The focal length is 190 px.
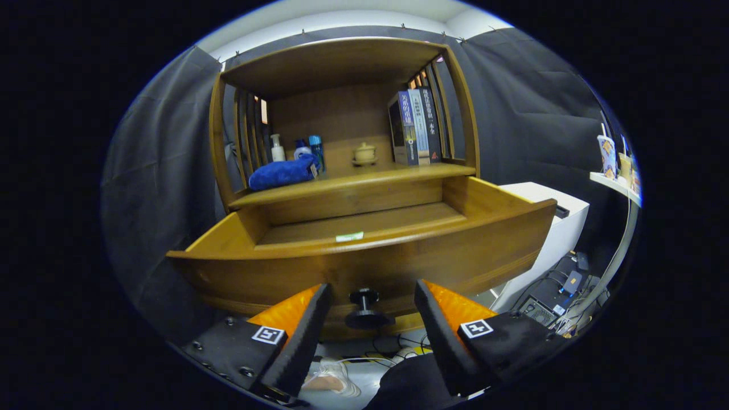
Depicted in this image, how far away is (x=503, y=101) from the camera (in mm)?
789

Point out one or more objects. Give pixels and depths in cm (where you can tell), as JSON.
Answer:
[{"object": "cabinet", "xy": [342, 114], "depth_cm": 60.2}, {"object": "white box", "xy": [555, 228]}, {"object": "small tan lidded cup", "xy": [364, 154], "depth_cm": 58.1}, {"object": "drawer", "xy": [364, 250]}, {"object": "white pump bottle", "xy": [277, 147], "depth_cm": 57.1}, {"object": "blue bottle", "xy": [316, 151], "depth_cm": 59.0}]

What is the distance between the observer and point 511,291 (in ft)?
1.312

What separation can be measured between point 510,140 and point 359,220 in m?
1.219

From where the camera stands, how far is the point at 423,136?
46.3cm

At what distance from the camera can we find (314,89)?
1.757ft

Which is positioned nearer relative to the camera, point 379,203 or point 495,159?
point 379,203

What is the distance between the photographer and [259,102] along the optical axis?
44.5 cm

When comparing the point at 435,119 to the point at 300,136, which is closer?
the point at 435,119

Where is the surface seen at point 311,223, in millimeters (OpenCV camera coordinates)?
(-155, 33, 470)

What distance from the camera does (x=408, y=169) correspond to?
0.422 m

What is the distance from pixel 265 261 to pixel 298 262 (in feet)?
0.108

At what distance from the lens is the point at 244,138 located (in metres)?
0.394

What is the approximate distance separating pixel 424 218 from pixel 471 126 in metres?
0.267

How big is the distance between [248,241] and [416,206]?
0.441 metres

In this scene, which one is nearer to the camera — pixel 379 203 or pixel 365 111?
pixel 379 203

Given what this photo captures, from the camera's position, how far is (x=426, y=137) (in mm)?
463

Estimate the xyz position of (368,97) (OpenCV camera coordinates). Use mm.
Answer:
(-8, -504, 585)
